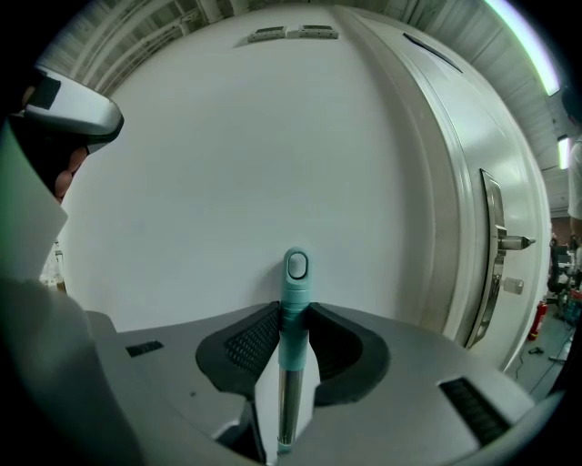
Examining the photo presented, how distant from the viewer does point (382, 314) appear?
0.112 metres

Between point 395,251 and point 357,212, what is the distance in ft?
0.175

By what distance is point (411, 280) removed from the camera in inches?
4.39

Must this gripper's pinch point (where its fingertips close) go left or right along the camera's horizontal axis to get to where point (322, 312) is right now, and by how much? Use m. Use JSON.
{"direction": "right", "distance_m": 0.027}

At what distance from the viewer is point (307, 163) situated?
12.0 centimetres

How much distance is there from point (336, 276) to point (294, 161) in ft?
0.366

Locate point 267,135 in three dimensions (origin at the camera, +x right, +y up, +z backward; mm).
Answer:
(-27, 101, -123)

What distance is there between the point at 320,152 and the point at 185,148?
6.42 inches

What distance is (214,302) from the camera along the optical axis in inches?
4.69

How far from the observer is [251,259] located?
11.9 centimetres

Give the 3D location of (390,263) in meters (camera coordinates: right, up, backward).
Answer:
(0.091, -0.029, -0.113)

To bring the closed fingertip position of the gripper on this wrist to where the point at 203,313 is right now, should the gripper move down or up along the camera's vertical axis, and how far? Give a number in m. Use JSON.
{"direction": "down", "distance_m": 0.033}

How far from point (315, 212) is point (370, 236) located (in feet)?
0.180

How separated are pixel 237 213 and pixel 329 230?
0.085m

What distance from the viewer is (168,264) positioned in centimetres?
12.4

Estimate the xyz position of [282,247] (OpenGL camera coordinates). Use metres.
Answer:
(-0.010, -0.012, -0.118)

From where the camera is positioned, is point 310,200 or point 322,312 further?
point 310,200

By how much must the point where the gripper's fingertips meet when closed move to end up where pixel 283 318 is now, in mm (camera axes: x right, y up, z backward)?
(-2, -15, 8)

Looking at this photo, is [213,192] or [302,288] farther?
[213,192]

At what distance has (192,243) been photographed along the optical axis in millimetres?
123

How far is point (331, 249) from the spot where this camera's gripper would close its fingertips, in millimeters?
56

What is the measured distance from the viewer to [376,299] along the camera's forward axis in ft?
0.370

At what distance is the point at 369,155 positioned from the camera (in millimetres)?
118

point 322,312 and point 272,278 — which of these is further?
point 272,278

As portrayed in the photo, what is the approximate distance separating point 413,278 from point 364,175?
0.117 metres
